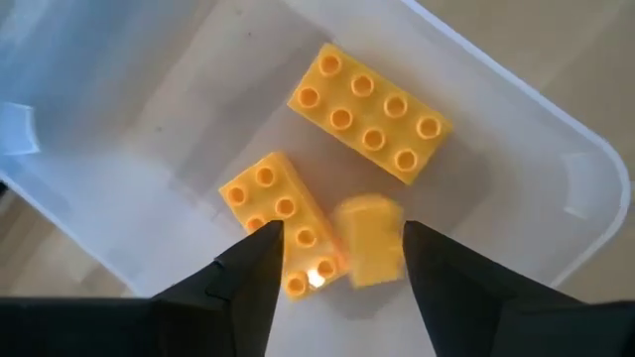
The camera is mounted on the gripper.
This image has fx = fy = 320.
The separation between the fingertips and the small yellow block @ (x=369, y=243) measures 17 mm.
